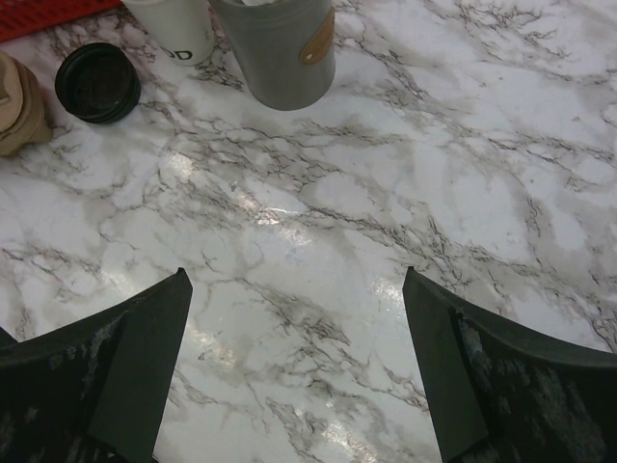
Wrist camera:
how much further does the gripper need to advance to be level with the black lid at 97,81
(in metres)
Around 0.345 metres forward.
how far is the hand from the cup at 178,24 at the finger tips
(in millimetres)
342 millimetres away.
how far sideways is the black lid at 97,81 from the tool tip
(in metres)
Just about 0.245 metres left.
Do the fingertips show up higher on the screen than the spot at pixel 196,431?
Yes.
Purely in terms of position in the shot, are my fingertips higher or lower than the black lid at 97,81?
The fingertips are lower in the shot.
